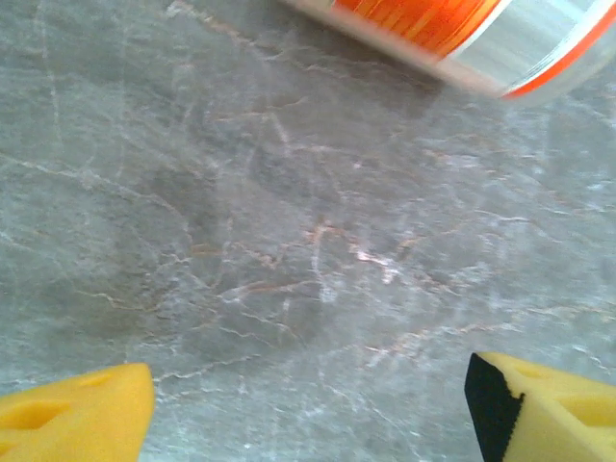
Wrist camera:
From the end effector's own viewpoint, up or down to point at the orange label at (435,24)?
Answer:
up
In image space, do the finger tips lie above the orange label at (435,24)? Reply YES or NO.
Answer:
NO
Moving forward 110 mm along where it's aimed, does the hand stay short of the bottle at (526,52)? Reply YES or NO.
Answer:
NO
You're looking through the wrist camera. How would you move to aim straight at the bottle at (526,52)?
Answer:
58 mm to the right, 72 mm up
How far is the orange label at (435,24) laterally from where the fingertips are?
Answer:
33 mm to the right
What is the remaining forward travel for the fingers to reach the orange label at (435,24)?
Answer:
43 mm
